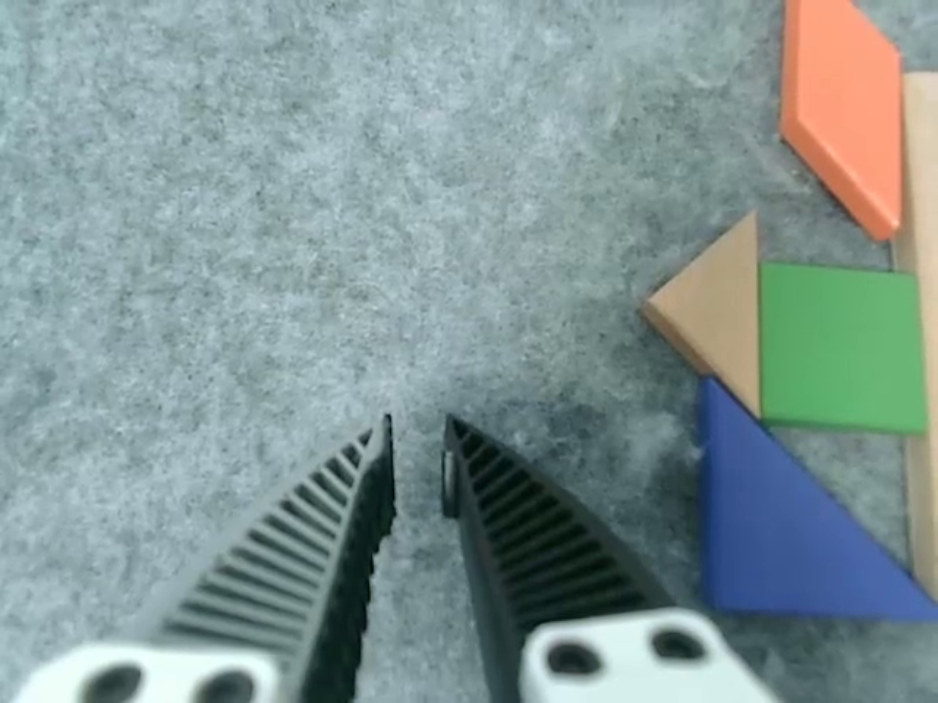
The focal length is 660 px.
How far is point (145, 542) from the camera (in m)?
0.15
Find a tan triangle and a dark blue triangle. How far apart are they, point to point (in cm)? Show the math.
Tan triangle: pixel (718, 308), depth ≈ 14.6 cm
Dark blue triangle: pixel (777, 513), depth ≈ 13.7 cm
Difference across the image ≈ 4.4 cm
Depth difference = 14.6 - 13.7 = 0.9 cm
Total distance = √(difference across the image² + depth difference²) = √(4.4² + 0.9²) = 4.5 cm
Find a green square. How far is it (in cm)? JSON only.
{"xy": [839, 346], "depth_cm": 14.3}
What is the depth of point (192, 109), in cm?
17.0
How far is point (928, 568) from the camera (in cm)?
14.0
